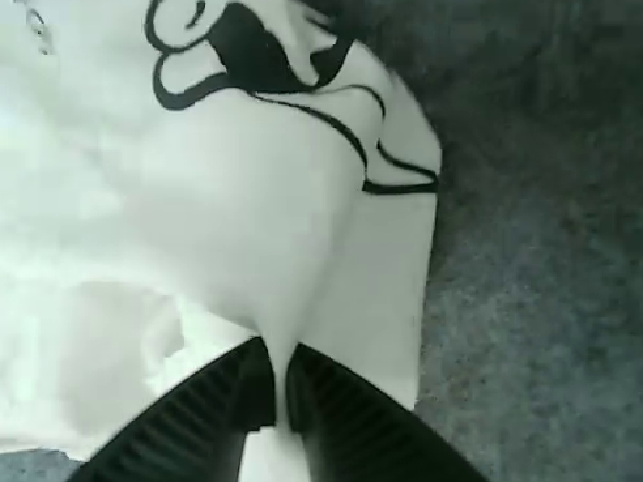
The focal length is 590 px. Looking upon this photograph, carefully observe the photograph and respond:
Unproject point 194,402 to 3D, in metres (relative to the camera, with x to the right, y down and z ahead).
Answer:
(-0.023, 0.030, 0.107)

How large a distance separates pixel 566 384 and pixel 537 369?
0.035 ft

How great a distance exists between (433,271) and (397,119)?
52mm

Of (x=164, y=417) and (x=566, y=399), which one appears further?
(x=566, y=399)

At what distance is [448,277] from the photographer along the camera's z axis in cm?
19.7

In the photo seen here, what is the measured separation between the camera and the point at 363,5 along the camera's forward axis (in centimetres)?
18.6

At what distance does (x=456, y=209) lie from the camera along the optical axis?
0.632 feet

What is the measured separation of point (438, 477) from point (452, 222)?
11.6 centimetres

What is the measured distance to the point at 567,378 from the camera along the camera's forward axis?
19.7 cm

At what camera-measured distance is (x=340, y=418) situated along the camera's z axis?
10.5 cm

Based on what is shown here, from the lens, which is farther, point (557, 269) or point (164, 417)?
point (557, 269)

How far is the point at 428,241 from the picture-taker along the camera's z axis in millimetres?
187

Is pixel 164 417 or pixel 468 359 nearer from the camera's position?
pixel 164 417

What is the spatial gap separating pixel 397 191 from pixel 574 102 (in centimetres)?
6.1

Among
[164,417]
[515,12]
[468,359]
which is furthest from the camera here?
[468,359]

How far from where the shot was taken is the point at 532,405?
20.0 centimetres

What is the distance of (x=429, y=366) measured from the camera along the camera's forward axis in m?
0.203

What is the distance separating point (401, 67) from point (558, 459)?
14.1cm

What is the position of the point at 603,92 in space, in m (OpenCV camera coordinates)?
(0.084, -0.044, 0.180)

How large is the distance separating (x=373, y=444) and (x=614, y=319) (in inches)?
5.01

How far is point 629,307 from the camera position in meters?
0.190

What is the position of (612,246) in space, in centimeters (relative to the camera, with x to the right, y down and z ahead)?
(9.1, 0.2, 18.8)

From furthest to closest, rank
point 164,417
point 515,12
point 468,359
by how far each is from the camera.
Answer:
point 468,359 → point 515,12 → point 164,417
